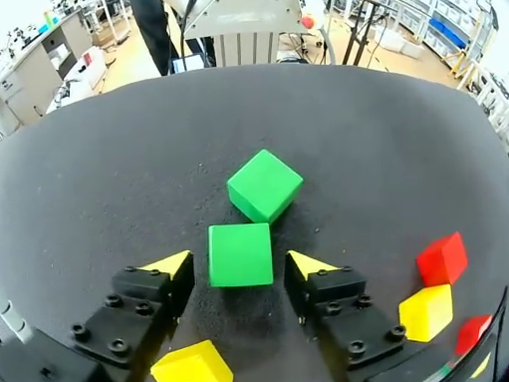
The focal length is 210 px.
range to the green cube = 9.3cm
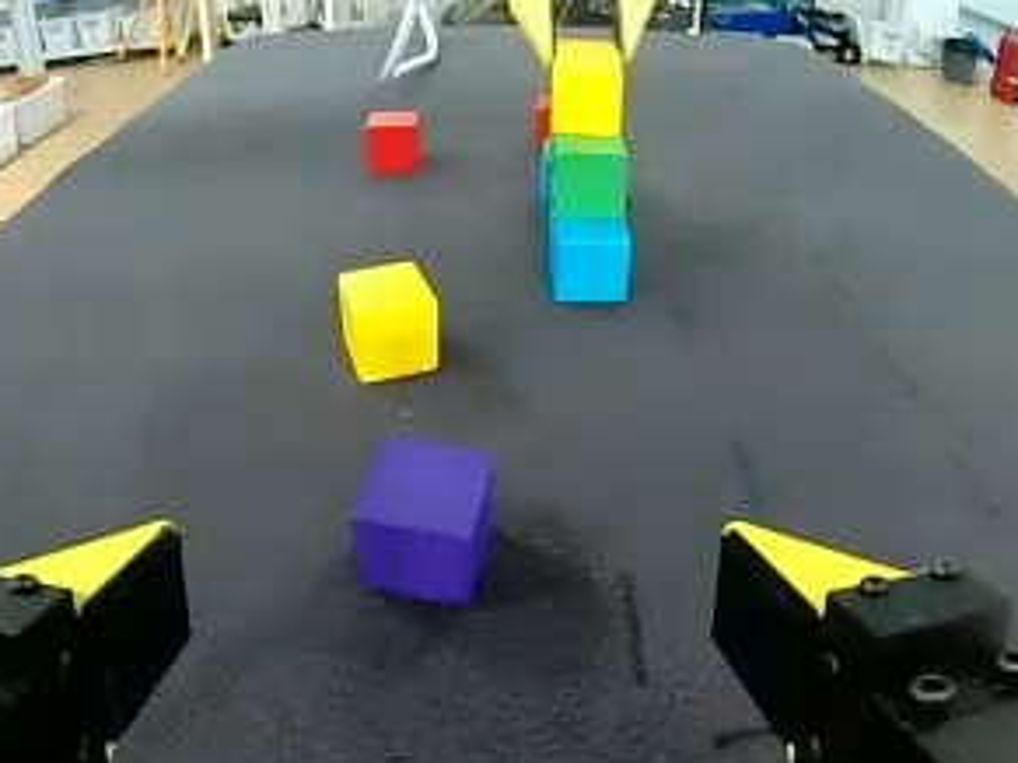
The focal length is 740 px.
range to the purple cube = 16.8cm
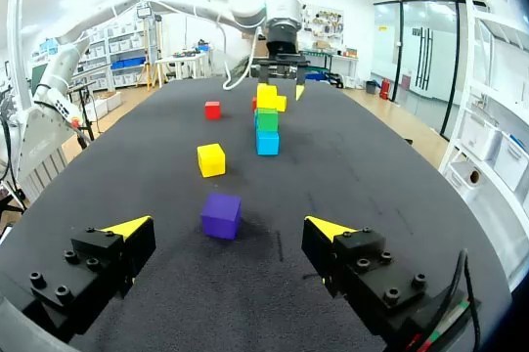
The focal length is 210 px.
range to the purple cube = 16.8cm
